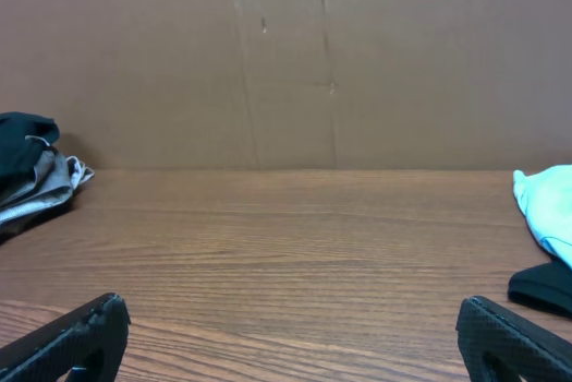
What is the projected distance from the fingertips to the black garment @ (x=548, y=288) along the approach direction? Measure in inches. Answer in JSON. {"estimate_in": 7}
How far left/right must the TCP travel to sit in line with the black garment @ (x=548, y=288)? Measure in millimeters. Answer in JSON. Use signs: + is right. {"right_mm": 232}
